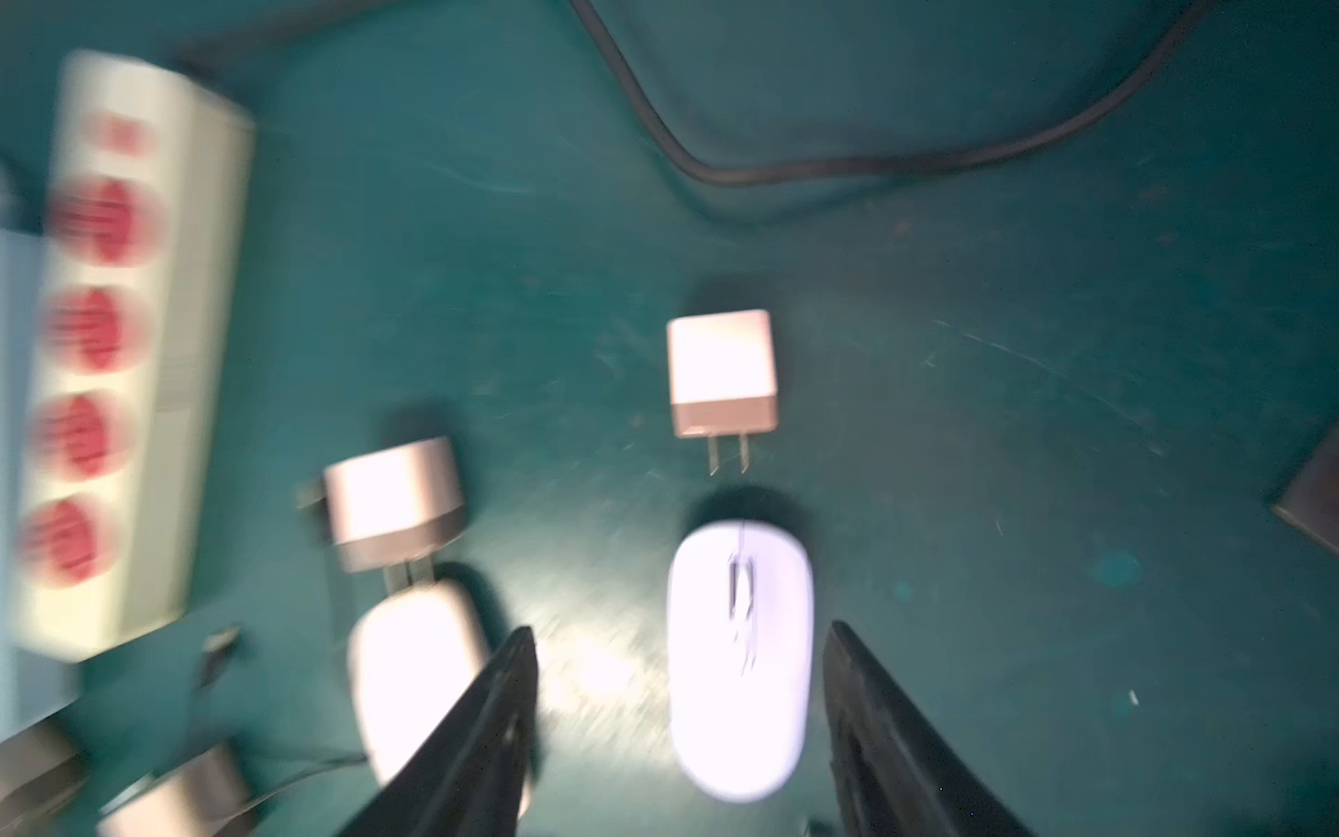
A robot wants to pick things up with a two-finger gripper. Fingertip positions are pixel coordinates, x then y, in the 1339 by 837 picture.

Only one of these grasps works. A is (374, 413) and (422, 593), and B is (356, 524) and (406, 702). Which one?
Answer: A

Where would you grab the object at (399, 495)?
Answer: [[391, 578], [437, 414]]

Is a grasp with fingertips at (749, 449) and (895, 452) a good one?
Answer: No

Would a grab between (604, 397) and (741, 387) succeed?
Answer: No

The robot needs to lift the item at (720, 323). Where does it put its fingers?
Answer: [[650, 382], [790, 370]]

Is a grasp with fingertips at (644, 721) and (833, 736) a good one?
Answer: Yes

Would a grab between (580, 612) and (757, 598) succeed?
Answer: No

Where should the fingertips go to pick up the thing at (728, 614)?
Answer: [[650, 635], [831, 644]]

